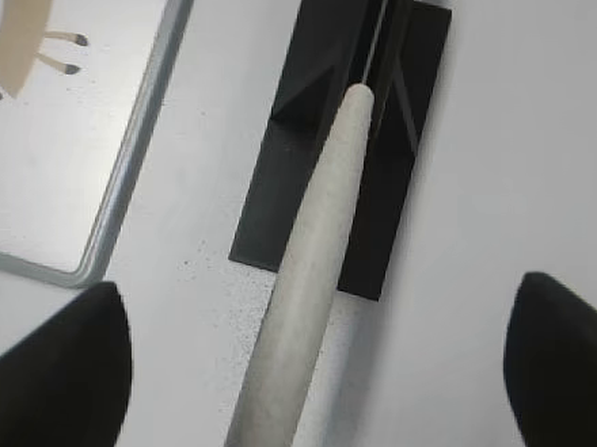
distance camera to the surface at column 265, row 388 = 18.7 centimeters
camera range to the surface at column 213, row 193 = 34.0 centimeters
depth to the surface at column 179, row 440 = 33.4 centimeters
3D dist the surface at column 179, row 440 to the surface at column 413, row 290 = 13.6 centimeters
